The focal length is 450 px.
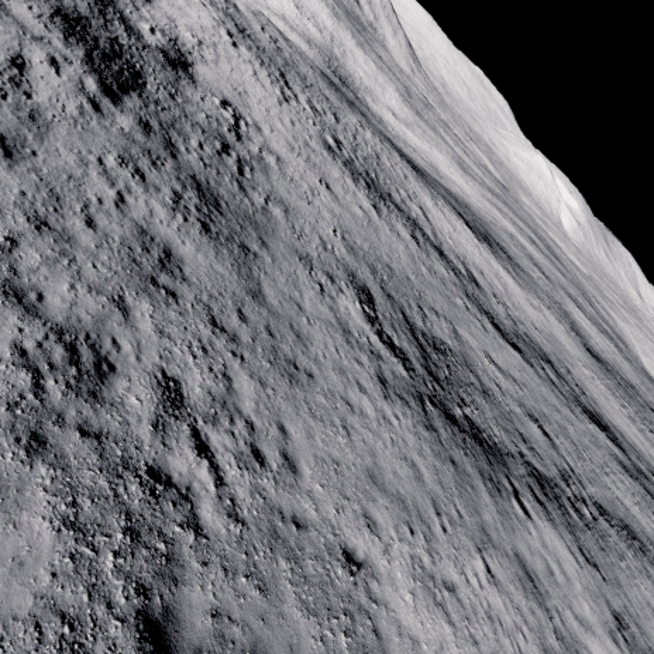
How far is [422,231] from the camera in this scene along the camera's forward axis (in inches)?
1219

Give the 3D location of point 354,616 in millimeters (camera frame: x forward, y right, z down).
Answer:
(8557, 528, 5083)

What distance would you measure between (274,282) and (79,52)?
1003 cm

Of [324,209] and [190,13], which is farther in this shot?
[190,13]

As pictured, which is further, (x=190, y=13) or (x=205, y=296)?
(x=190, y=13)

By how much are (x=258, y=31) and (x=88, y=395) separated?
35855 mm

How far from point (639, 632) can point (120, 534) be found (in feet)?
54.7

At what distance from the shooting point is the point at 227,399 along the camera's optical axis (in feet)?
32.3

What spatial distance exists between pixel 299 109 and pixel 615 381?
43.6m

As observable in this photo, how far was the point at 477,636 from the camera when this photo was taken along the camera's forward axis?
10164 mm

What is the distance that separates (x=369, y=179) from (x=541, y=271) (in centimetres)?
4893

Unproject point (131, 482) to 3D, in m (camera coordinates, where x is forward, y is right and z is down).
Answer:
(7.49, -3.00, 2.37)

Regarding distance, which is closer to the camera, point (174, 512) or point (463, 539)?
point (174, 512)

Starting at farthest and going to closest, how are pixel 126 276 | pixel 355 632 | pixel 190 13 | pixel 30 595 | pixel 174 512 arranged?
pixel 190 13, pixel 126 276, pixel 355 632, pixel 174 512, pixel 30 595

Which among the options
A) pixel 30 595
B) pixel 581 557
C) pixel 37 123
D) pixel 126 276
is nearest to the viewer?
pixel 30 595

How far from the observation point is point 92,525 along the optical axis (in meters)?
6.75

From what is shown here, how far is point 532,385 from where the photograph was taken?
2528cm

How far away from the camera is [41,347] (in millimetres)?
7931

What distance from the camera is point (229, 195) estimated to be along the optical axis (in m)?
15.6

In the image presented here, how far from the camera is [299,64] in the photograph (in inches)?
1455

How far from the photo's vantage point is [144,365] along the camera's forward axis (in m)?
9.05

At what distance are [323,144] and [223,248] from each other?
16.8 m

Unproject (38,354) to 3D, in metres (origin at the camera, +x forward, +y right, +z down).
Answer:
(7.83, -4.73, 0.40)
